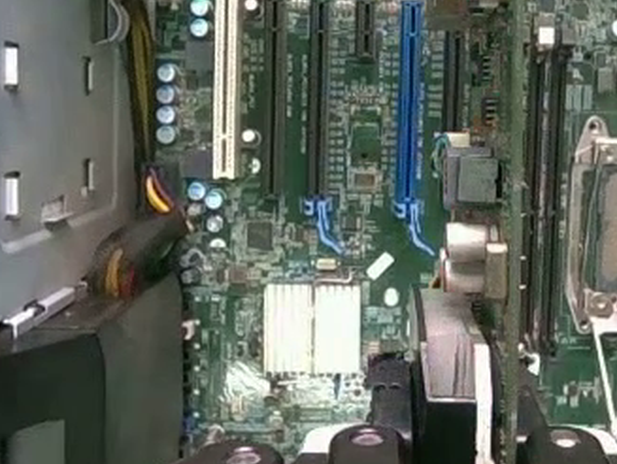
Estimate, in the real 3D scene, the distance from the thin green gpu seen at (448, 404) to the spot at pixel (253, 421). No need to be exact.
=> 26 cm.
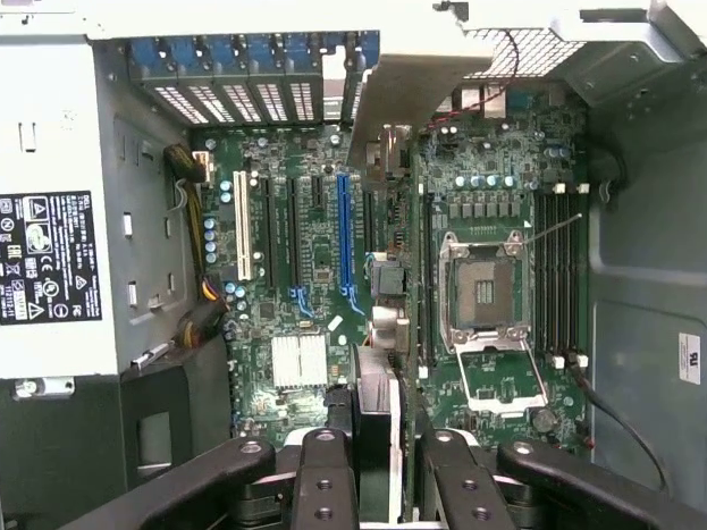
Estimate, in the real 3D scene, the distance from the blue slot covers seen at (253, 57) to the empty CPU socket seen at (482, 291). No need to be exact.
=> 25 cm.
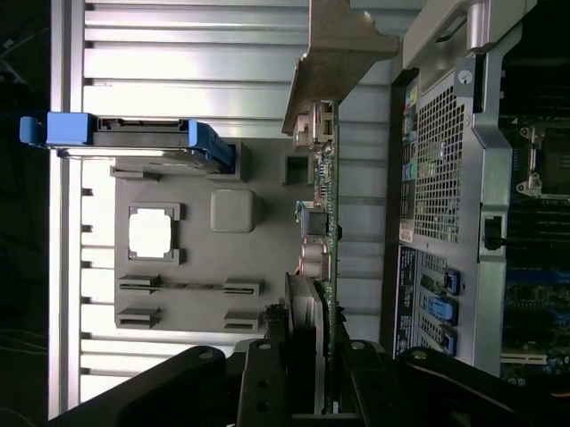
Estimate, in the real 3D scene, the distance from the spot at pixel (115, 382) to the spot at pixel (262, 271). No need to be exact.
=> 21 cm.
